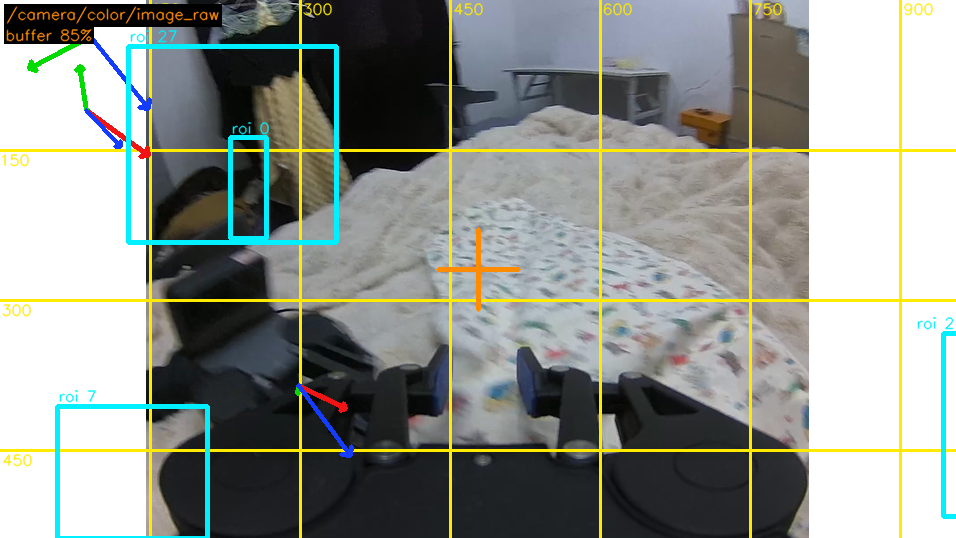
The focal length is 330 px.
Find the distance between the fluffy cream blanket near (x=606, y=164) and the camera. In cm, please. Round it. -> 83
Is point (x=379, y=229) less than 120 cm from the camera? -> yes
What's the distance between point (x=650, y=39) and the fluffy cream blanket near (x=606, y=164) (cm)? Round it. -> 138
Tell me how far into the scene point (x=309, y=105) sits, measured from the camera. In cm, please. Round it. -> 117
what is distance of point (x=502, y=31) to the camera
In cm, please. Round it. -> 207
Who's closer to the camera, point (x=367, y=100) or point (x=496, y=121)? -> point (x=367, y=100)
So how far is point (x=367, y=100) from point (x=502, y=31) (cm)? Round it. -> 124
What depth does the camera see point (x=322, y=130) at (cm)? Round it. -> 125
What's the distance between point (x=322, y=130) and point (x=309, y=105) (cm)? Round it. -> 13
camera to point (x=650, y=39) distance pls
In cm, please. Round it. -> 139
